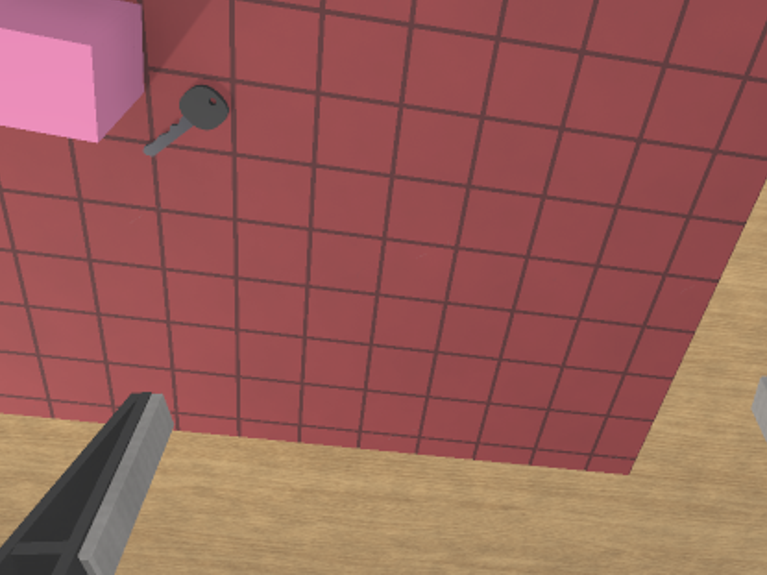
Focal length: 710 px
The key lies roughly 284mm from the fingertips.
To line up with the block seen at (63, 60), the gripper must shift left.
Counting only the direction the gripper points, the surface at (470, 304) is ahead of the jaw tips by 246mm.
